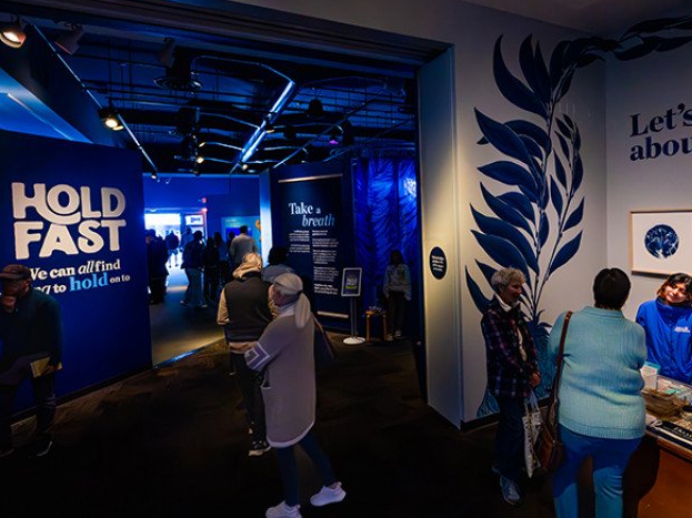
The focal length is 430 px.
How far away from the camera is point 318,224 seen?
8342 millimetres

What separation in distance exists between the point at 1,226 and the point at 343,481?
4284mm

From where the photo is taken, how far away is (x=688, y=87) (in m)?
3.69

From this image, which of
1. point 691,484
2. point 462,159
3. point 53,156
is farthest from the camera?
point 53,156

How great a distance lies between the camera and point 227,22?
11.4 ft

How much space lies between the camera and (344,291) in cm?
772

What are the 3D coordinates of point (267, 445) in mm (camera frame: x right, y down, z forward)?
(-673, 1640, 3845)

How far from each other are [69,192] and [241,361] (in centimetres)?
317

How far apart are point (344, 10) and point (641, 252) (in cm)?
368

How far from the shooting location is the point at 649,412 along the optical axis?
97.3 inches

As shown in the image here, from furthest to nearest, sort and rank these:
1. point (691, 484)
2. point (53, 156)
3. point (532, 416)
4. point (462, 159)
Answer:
point (53, 156)
point (462, 159)
point (532, 416)
point (691, 484)

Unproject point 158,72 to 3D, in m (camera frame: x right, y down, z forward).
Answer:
(-3.39, -3.41, 8.39)

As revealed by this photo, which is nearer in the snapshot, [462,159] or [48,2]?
[48,2]

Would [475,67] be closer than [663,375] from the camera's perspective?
No

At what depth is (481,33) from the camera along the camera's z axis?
3.93 meters

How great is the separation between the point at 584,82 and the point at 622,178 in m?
1.09

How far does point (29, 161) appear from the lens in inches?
197

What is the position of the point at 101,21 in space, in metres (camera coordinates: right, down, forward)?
(-1.76, -1.73, 3.40)

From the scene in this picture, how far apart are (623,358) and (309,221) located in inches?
273

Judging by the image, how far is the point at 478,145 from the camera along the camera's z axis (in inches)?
156

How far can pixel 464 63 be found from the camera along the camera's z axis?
3878 millimetres

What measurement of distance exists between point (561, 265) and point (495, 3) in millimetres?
2612
